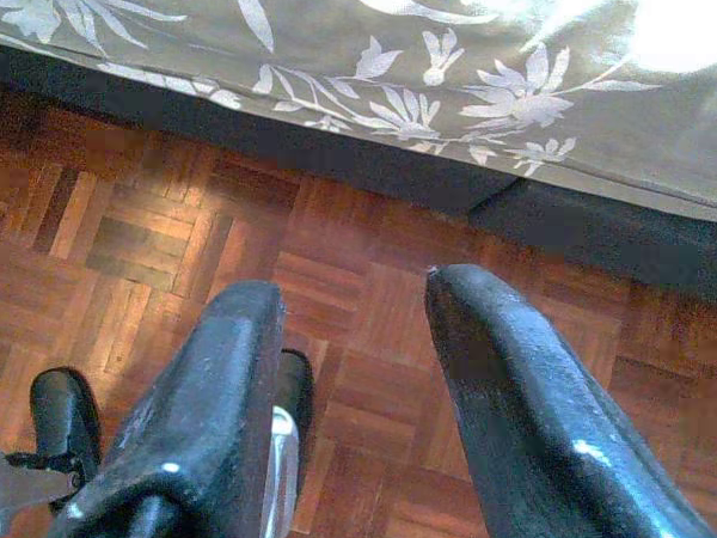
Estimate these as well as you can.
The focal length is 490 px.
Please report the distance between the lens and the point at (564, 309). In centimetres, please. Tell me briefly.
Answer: Roughly 72.2 centimetres from the viewpoint.
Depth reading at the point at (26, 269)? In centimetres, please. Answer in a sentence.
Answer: I'd say 66.1 centimetres.
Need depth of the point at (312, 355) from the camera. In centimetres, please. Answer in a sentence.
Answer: The depth is 68.4 centimetres.
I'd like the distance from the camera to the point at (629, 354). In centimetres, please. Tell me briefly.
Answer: Roughly 72.7 centimetres from the viewpoint.
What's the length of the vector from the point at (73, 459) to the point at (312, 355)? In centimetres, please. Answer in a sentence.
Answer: It comes to 31.2 centimetres.
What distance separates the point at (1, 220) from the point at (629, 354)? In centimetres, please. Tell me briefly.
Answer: About 93.1 centimetres.
